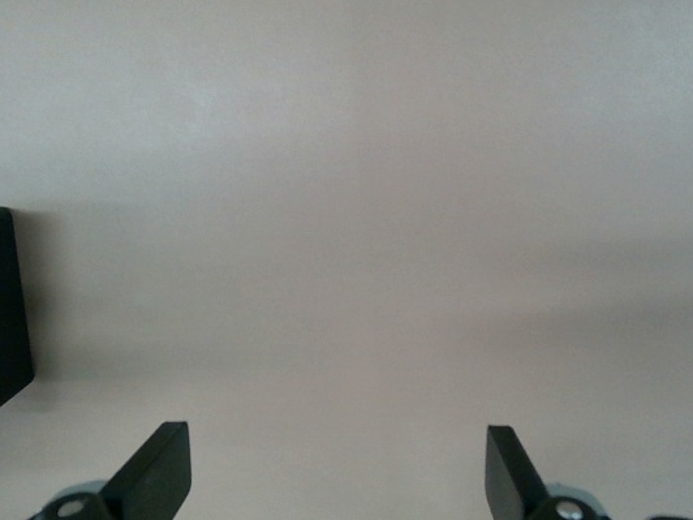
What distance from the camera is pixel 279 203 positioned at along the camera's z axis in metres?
0.569

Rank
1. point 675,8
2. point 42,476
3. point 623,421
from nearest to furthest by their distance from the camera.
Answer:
point 675,8 < point 623,421 < point 42,476

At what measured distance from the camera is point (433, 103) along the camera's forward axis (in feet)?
1.727

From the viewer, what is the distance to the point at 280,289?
0.591 metres

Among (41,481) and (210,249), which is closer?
(210,249)

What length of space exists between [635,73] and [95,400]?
730 millimetres

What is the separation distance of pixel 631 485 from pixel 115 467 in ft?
2.126

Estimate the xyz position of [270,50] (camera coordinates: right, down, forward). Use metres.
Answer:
(-0.080, -0.222, 0.535)

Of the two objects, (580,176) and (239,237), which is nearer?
(580,176)

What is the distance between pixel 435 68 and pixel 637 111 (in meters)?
0.216

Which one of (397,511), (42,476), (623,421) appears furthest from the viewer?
(42,476)

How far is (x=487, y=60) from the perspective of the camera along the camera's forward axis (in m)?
0.511

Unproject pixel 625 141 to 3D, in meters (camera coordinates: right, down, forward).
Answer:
(0.295, -0.125, 0.511)

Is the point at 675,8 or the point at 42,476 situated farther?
the point at 42,476

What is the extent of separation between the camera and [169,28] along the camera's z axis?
21.36 inches

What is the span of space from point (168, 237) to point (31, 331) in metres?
0.220

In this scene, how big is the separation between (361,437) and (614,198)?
1.320ft

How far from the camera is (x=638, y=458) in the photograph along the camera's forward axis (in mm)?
582

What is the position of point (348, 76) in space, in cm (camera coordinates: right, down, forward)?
(0.2, -19.4, 53.1)

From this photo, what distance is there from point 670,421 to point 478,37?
49.0 centimetres

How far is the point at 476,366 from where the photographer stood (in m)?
0.583

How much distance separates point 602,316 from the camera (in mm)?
553

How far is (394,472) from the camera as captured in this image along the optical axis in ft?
2.049
